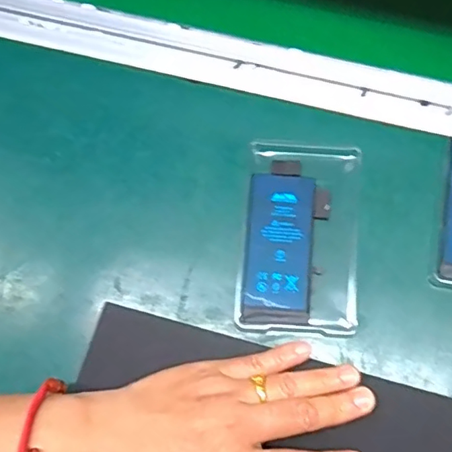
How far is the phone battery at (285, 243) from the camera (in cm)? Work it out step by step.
Endpoints: (293, 161), (278, 325)
True size ≈ 10.9 cm
Size in pixels = √((293 − 278)² + (325 − 161)²) = 165 px
Focal length ≈ 530 px
Distance from the camera = focal length × true size / size in pixels = 530 × 10.9 / 165 = 35.0 cm
